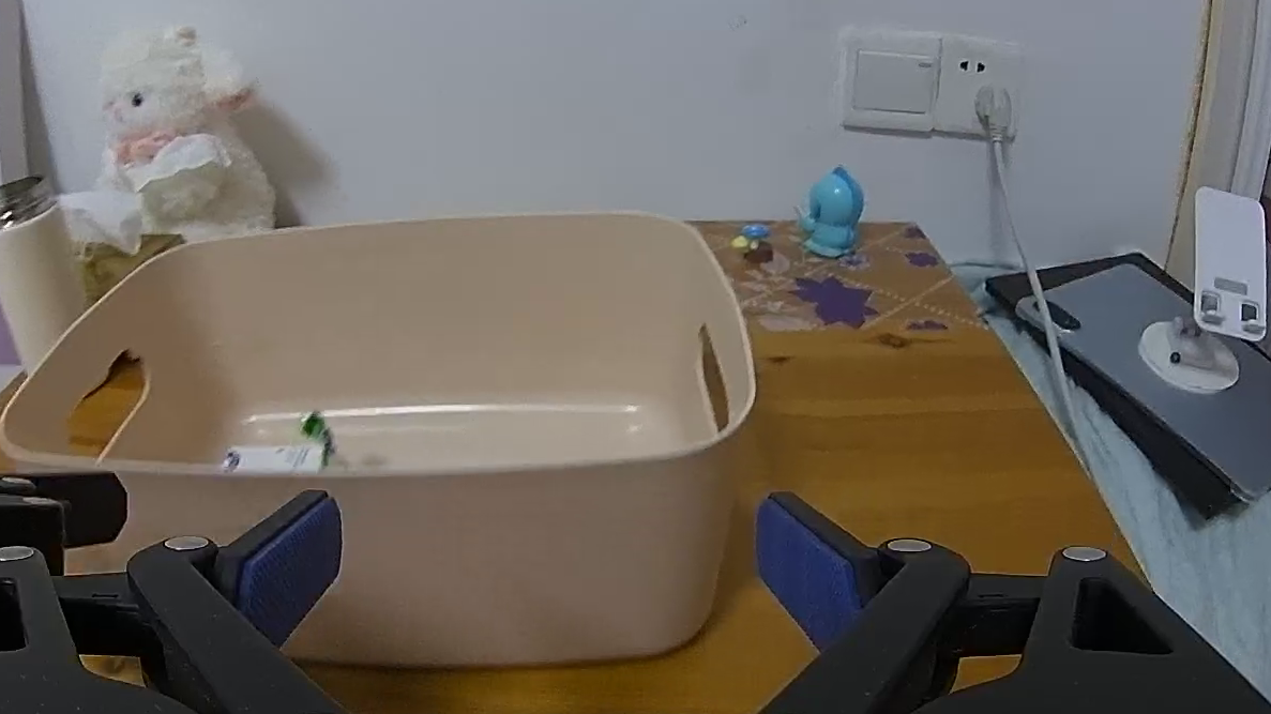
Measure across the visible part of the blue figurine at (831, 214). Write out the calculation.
True size ≈ 7.6 cm
Endpoints: (823, 258), (840, 166)
Apparent size = √((840 - 823)² + (258 - 166)²) = 94 px
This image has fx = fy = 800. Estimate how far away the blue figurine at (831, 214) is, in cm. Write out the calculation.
Depth = focal length · true size / apparent size = 800 · 7.6 / 94 = 64.7 cm
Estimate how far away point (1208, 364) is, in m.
0.49
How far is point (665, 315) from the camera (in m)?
0.41
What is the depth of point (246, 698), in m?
0.06
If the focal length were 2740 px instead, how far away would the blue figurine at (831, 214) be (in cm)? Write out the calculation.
Depth = focal length · true size / apparent size = 2740 · 7.6 / 94 = 221.5 cm
